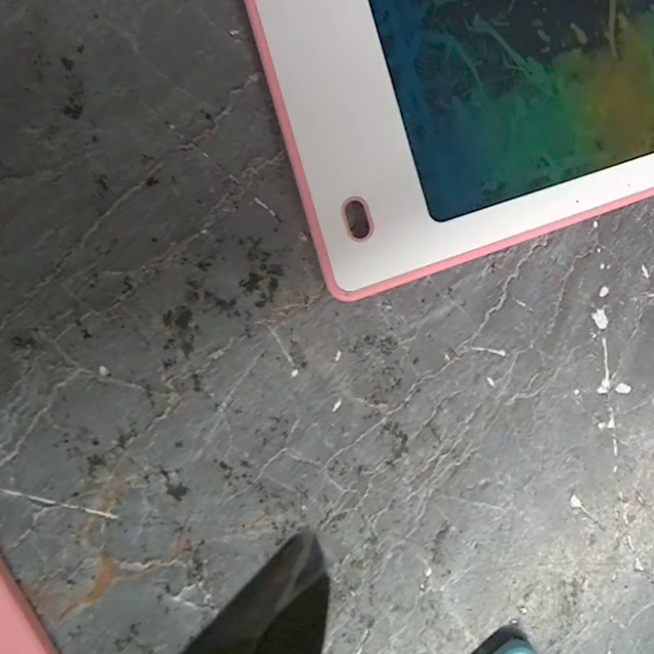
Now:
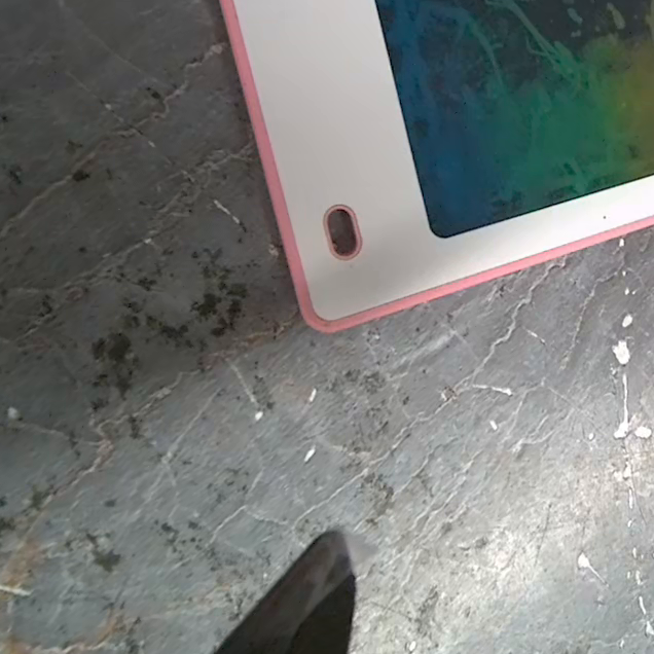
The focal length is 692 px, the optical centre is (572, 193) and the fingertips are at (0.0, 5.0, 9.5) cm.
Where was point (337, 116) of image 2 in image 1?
[350, 126]
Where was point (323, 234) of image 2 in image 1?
[342, 221]
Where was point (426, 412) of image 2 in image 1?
[432, 370]
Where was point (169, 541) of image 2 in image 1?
[225, 476]
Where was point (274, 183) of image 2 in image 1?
[302, 182]
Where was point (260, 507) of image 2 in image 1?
[298, 449]
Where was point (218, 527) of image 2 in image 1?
[264, 465]
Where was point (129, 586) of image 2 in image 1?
[194, 513]
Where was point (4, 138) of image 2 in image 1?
[94, 153]
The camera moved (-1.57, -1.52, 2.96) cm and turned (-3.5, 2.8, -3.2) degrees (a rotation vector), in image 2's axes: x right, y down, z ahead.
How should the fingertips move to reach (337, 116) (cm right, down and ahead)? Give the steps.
In image 1: (350, 126)
Lens distortion: small
Without the rotation = (350, 126) rotated by (3.5, -2.8, 3.2) degrees = (315, 68)
Parallax in y = 68 - 116 = -48 px
Pixels from centre = 68 - 193 = -125 px
Depth = (focal length * move down - pixels from centre * move ahead) / parallax = (692 * (-1.52) - (-125) * 2.96) / (-48) = (-1051.84 - (-370)) / (-48) = -681.84 / (-48) = 14.2 cm
Right of the camera = (x - centre x) * depth / focal length = (337 - 572) * 14.2 / 692 = -4.8 cm
Down from the camera = (y - centre y) * depth / focal length = (116 - 193) * 14.2 / 692 = -1.6 cm
Offset = (right, down, depth) - fingertips = (-4.8, -1.6, 14.2) - (0.0, 5.0, 9.5) = (-4.8, -6.6, 4.7) cm
Between the fingers? no
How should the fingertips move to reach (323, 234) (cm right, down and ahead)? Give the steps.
In image 1: (342, 221)
Lens distortion: small
Without the rotation = (342, 221) rotated by (3.5, -2.8, 3.2) degrees = (304, 165)
Parallax in y = 165 - 234 = -69 px
Pixels from centre = 165 - 193 = -28 px
Depth = (focal length * move down - pixels from centre * move ahead) / parallax = (692 * (-1.52) - (-28) * 2.96) / (-69) = (-1051.84 - (-82.88)) / (-69) = -968.96 / (-69) = 14.0 cm
Right of the camera = (x - centre x) * depth / focal length = (323 - 572) * 14.0 / 692 = -5.0 cm
Down from the camera = (y - centre y) * depth / focal length = (234 - 193) * 14.0 / 692 = 0.8 cm
Offset = (right, down, depth) - fingertips = (-5.0, 0.8, 14.0) - (0.0, 5.0, 9.5) = (-5.0, -4.2, 4.5) cm
Between the fingers? no
